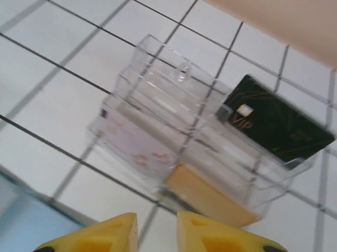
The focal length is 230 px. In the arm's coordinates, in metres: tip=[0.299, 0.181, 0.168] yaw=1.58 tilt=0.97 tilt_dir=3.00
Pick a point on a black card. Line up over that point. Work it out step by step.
Black card: pixel (279, 129)
Going straight down, the gripper lands at: (124, 246)
Gap right in the picture ≈ 0.128 m
Gap up in the picture ≈ 0.091 m
Picture right, in the arm's axes = (cos(yaw), sin(yaw)) = (cos(1.58), sin(1.58)) = (-0.009, 1.000)
Picture up, in the arm's axes = (-sin(yaw), cos(yaw)) = (-1.000, -0.009)
Move = gap right × picture right + gap up × picture up = 0.128 × (-0.009, 1.000) + 0.091 × (-1.000, -0.009) = (-0.092, 0.127) m
Target = tip + move = (0.299, 0.181) + (-0.092, 0.127) = (0.207, 0.308) m
Length of the move = √((-0.092)² + 0.127²) = 0.157 m
Already lined up (within 0.02 m)? 0.157 ≥ 0.02, so no
